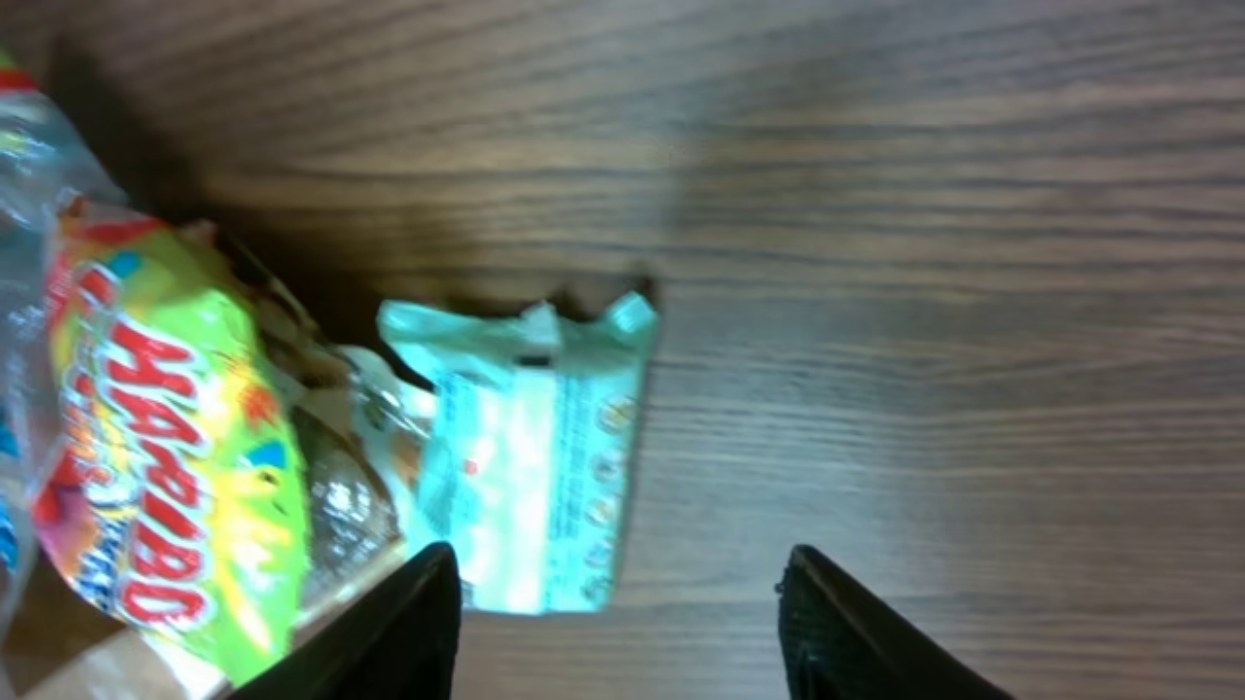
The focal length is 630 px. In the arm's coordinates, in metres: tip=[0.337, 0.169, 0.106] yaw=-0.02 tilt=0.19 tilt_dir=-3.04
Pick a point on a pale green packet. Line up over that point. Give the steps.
Pale green packet: at (537, 376)
Where the gripper would land: (689, 303)
Error right in the picture ≈ -0.039 m
Error up in the picture ≈ -0.012 m
Picture right, in the arm's axes = (cos(yaw), sin(yaw)) = (cos(-0.02), sin(-0.02)) = (1.000, -0.020)
Picture up, in the arm's axes = (-sin(yaw), cos(yaw)) = (0.020, 1.000)
Move = error right × picture right + error up × picture up = -0.039 × (1.000, -0.020) + (-0.012) × (0.020, 1.000) = (-0.039, -0.011) m
Target = tip + move = (0.337, 0.169) + (-0.039, -0.011) = (0.298, 0.158) m
Distance to move = √((-0.039)² + (-0.011)²) = 0.041 m
Already lined up (within 0.02 m)? 0.041 ≥ 0.02, so no
